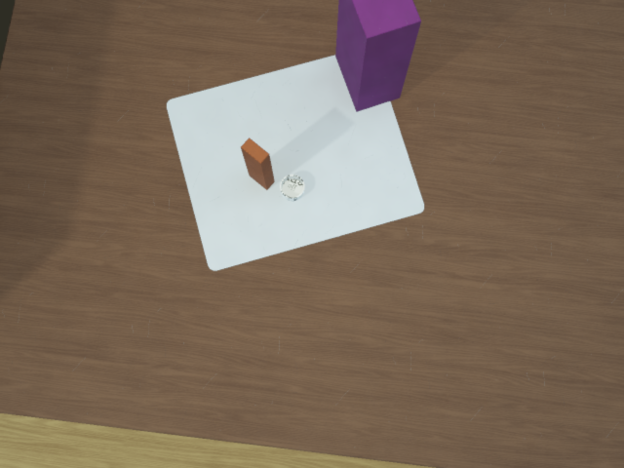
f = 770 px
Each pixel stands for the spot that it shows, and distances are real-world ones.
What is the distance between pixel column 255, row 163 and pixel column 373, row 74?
19cm
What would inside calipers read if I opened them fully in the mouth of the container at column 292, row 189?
3cm
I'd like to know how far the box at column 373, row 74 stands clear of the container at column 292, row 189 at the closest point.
13cm
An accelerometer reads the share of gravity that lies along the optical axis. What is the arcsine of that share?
78 deg
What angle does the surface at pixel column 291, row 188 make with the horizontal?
0 deg
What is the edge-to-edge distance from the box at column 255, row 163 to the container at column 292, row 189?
1cm
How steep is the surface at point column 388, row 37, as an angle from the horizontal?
90 deg
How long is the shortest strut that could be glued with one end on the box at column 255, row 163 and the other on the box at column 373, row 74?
15cm
